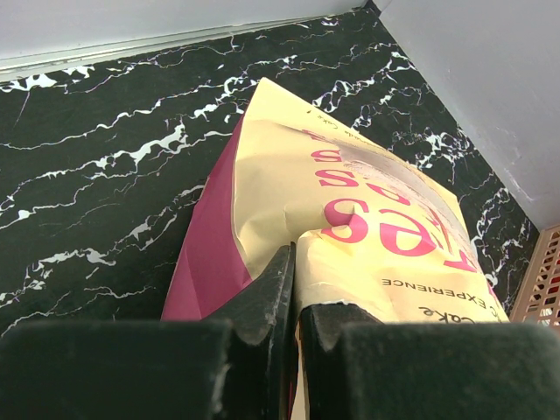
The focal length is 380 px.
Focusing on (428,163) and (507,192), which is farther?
(507,192)

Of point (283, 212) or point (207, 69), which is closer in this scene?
point (283, 212)

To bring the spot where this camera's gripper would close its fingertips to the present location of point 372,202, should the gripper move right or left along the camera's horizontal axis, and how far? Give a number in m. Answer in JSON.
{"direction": "right", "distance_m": 0.030}

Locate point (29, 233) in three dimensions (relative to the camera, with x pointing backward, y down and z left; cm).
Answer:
(-27.6, 1.7, 17.8)

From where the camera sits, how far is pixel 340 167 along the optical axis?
179 mm

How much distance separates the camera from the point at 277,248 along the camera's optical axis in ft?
0.51

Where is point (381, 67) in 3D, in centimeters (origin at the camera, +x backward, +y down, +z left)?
(-56.8, -21.6, -15.5)

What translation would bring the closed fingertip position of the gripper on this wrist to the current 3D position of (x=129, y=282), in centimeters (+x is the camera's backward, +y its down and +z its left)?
(-14.2, 3.5, 11.9)

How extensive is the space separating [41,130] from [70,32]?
117 millimetres

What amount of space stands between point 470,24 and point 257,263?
0.59m

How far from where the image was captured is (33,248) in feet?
0.90

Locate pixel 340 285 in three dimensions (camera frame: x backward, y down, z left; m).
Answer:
(-0.113, 0.023, -0.018)

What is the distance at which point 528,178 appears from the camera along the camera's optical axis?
591 mm

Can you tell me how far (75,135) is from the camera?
0.32 m

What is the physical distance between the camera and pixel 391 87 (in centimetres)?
55.9

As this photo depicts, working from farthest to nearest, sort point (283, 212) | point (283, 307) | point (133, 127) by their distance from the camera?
point (133, 127)
point (283, 212)
point (283, 307)

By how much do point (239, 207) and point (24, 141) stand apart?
0.23 meters

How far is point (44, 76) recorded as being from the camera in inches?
12.95

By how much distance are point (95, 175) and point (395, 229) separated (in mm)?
263

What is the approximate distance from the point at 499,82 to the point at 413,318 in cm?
58.4

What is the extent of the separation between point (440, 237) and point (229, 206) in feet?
0.30

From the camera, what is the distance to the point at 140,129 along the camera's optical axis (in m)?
0.35

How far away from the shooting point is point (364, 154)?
0.709ft

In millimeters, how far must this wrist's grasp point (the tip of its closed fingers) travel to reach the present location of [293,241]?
8

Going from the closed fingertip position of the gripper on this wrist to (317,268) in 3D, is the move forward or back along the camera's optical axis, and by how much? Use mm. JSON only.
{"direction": "back", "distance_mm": 28}

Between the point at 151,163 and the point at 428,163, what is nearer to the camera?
the point at 151,163

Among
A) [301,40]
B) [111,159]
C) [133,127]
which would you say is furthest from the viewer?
[301,40]
